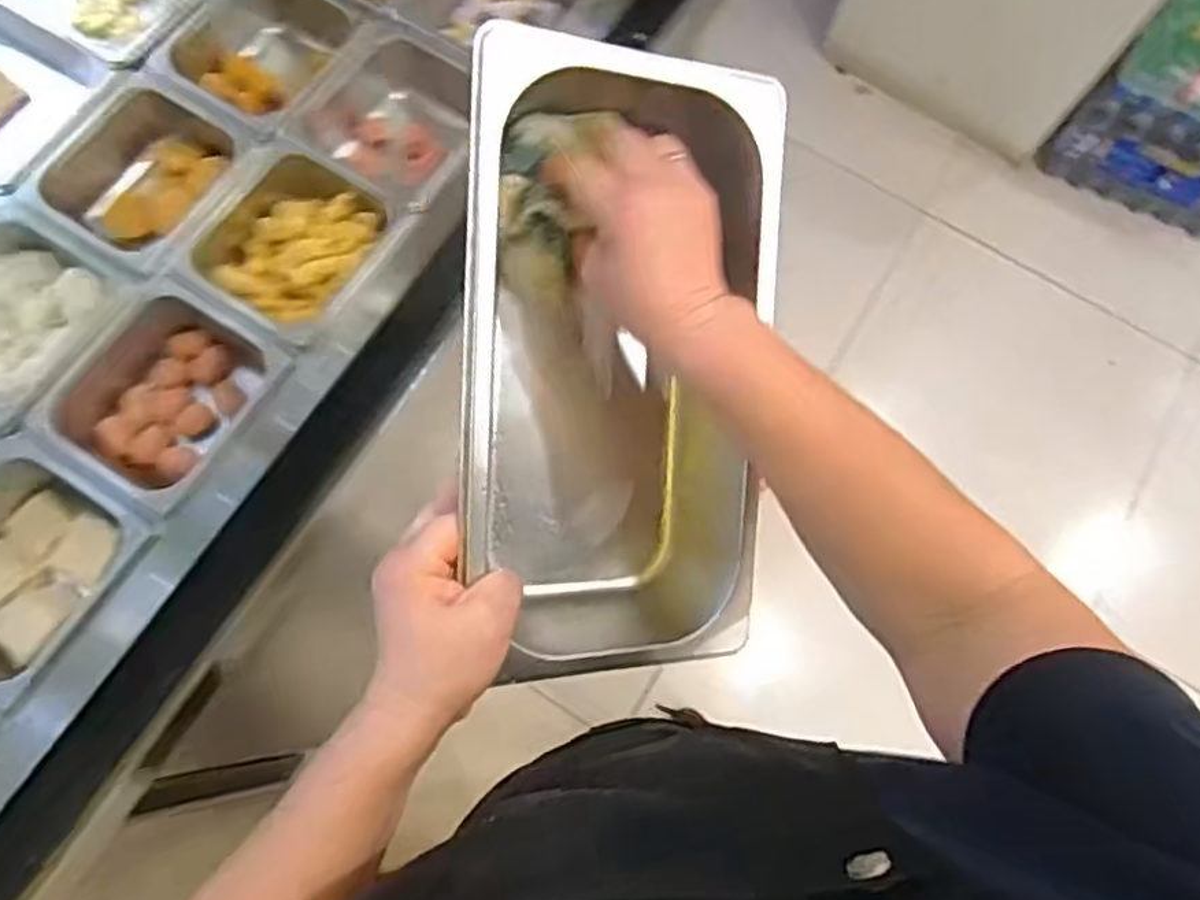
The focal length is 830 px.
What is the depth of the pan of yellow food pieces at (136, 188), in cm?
80.1
